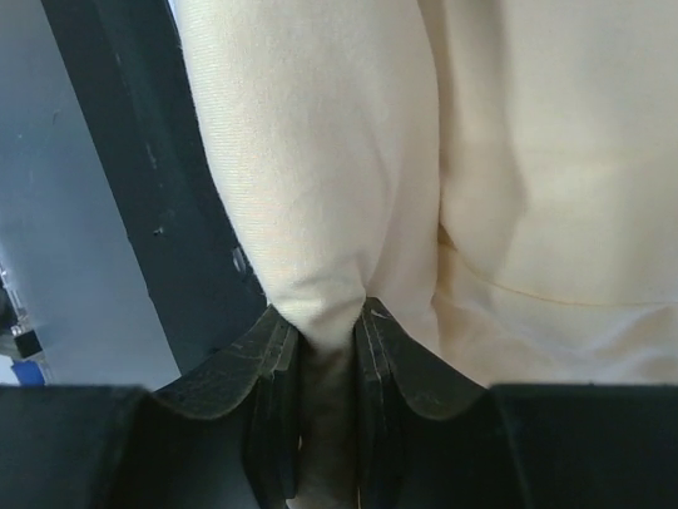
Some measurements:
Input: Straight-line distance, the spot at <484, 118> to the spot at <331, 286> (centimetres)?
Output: That's roughly 9.6 cm.
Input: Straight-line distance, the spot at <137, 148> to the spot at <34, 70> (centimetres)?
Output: That's roughly 14.4 cm.
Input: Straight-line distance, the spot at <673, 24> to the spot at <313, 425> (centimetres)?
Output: That's roughly 15.3 cm.
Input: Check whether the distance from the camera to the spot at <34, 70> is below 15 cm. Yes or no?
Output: no
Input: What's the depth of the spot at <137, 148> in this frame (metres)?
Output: 0.294 m.
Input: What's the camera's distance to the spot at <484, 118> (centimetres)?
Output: Its depth is about 17.4 cm.
